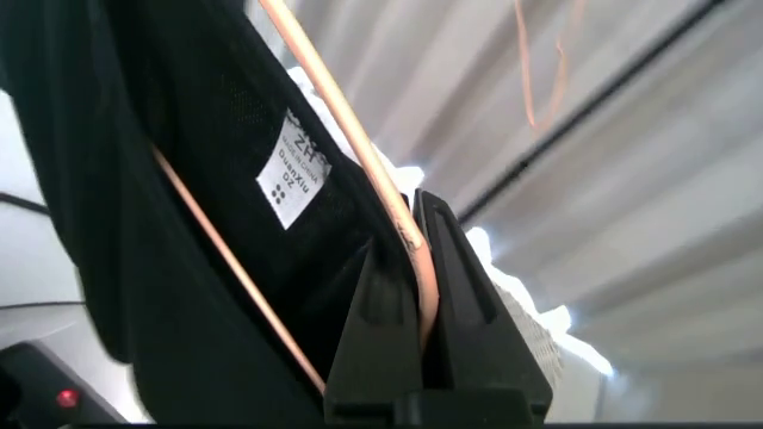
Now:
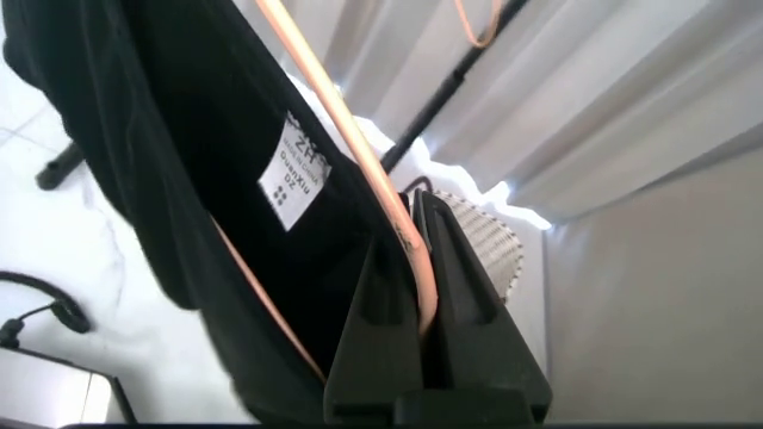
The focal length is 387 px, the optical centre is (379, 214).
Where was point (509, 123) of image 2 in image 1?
[582, 244]
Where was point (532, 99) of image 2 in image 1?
[610, 225]
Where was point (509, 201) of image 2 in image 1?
[569, 331]
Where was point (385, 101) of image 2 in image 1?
[462, 192]
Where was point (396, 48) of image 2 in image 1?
[483, 146]
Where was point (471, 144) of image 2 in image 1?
[538, 256]
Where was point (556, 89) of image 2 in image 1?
[638, 222]
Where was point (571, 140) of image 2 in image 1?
[650, 280]
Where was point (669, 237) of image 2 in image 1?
out of view
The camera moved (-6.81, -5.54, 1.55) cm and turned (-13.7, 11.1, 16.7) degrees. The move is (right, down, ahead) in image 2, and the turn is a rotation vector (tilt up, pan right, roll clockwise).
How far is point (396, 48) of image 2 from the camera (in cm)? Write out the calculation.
Match in image 1: (483, 146)
Lens distortion: small
With the camera's turn undone = (483, 146) rotated by (13.7, -11.1, -16.7) degrees = (373, 31)
Parallax in x = 373 − 396 = -23 px
Pixels from centre = 373 − 379 = -6 px
Depth = (focal length × move right − pixels from centre × move ahead) ÷ parallax = (387 × (-6.81) − (-6) × 1.55) ÷ (-23) = (-2635.47 − (-9.3)) ÷ (-23) = -2626.17 ÷ (-23) = 114.2 cm
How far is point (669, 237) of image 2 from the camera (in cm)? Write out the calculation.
Match in image 1: out of view, so can't triangulate
Depth ≈ 121.9 cm
